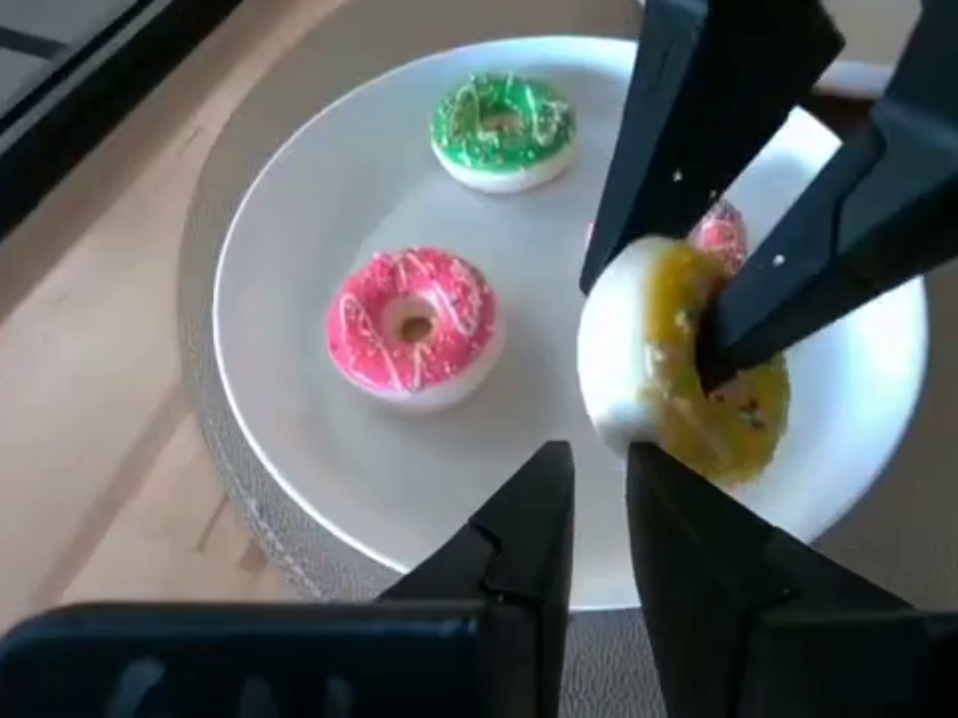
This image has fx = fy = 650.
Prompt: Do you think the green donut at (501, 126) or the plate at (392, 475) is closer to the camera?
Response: the plate

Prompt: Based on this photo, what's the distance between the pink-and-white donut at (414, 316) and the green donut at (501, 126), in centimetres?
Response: roughly 7.8 centimetres

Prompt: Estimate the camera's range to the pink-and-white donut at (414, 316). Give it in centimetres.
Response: roughly 18.7 centimetres

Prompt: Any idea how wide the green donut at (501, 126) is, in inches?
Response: roughly 1.9 inches

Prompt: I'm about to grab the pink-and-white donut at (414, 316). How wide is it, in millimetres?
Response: roughly 49 millimetres

